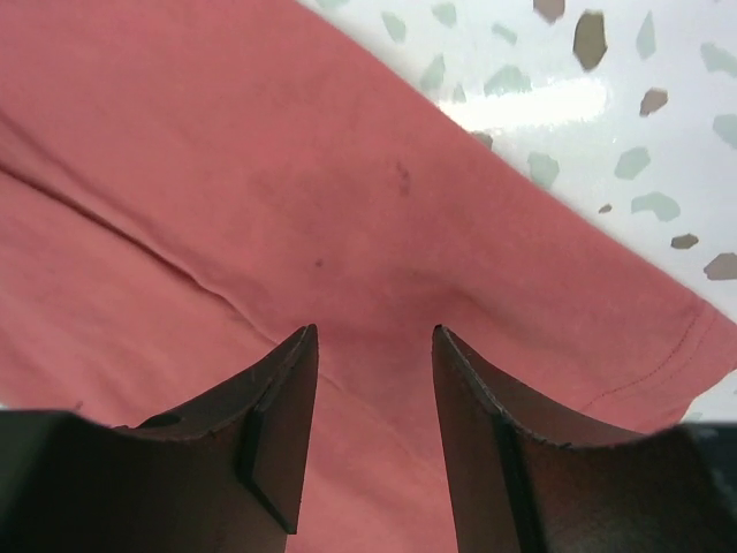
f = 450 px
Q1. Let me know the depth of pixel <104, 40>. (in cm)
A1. 18.9 centimetres

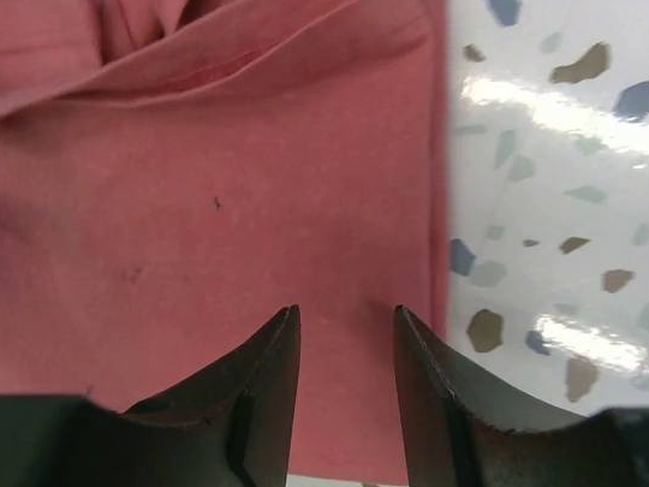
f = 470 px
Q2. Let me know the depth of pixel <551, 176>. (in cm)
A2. 16.9 centimetres

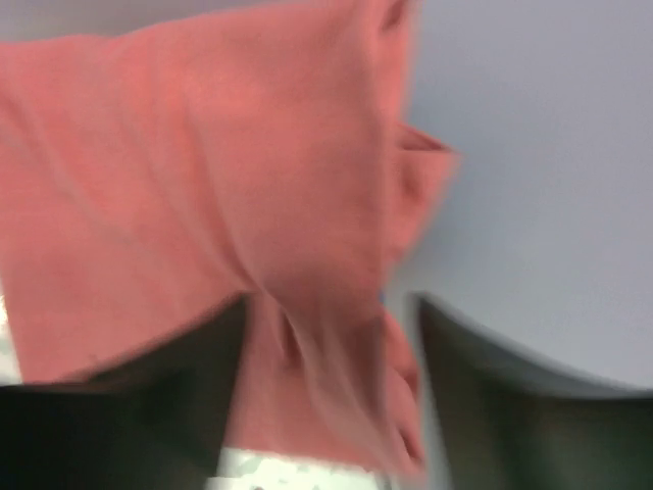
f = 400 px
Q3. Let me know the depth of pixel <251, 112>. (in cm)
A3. 17.7 centimetres

